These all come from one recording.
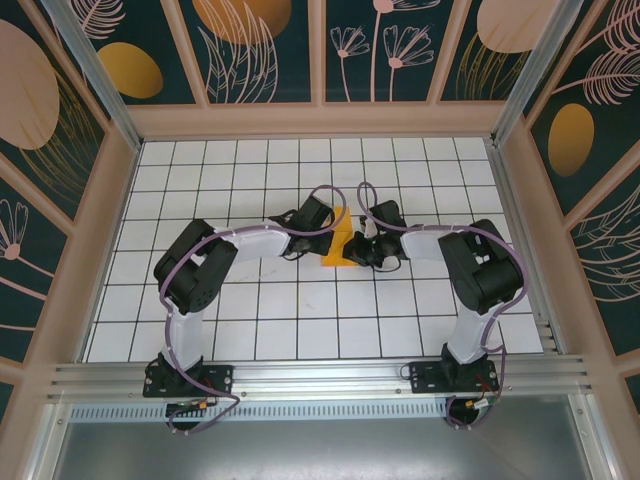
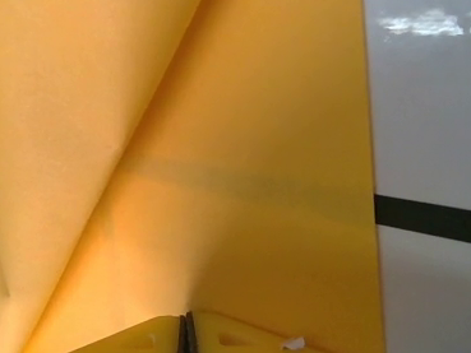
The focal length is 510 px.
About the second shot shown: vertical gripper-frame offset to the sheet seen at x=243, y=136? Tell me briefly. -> Just 1.6in up.
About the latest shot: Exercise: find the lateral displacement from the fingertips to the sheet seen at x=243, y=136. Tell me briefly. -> About 0.3in to the right, I think.
